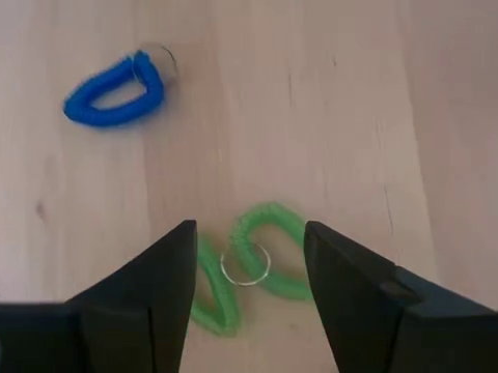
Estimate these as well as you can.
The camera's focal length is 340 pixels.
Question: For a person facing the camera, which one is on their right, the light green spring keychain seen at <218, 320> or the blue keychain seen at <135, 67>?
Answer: the blue keychain

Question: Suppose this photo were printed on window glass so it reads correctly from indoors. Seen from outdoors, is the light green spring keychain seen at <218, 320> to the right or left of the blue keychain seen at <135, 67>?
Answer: left

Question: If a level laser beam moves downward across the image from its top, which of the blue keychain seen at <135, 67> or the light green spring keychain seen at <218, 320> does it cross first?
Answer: the blue keychain

